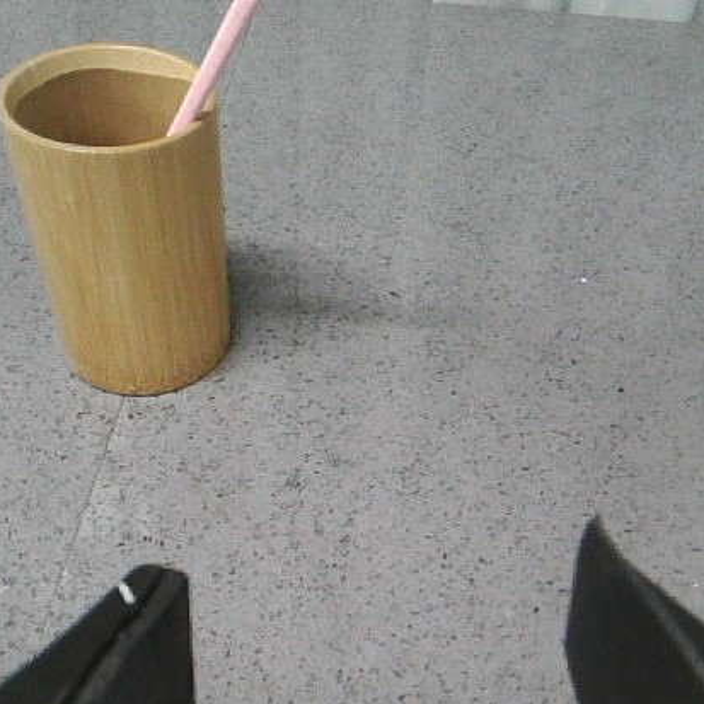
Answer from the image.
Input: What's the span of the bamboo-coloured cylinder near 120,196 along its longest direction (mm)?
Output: 149 mm
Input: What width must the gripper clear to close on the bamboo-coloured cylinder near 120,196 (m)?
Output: 0.077 m
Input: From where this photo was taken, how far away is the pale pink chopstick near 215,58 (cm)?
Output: 29.4 cm
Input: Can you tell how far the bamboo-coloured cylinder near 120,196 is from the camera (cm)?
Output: 31.1 cm
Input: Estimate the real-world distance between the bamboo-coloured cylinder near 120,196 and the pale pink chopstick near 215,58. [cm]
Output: 6.1 cm
